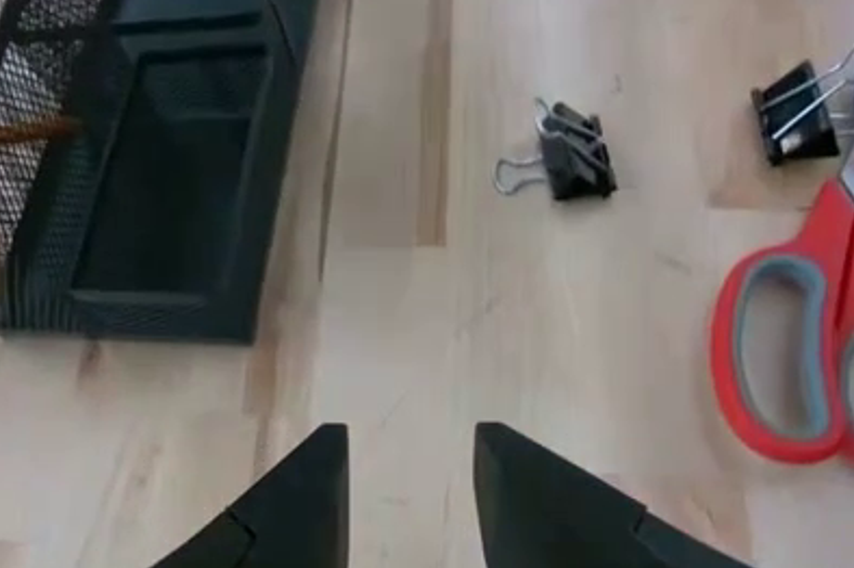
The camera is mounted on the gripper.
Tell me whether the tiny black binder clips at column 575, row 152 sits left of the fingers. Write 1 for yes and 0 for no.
0
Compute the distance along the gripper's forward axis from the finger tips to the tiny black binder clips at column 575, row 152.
Around 155 mm to go.
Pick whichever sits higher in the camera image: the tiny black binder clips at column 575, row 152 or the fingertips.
The tiny black binder clips at column 575, row 152 is higher in the camera image.
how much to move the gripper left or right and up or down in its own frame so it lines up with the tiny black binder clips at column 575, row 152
Move 69 mm right and 31 mm up.
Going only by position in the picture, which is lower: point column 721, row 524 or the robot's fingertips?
Point column 721, row 524 is lower in the picture.
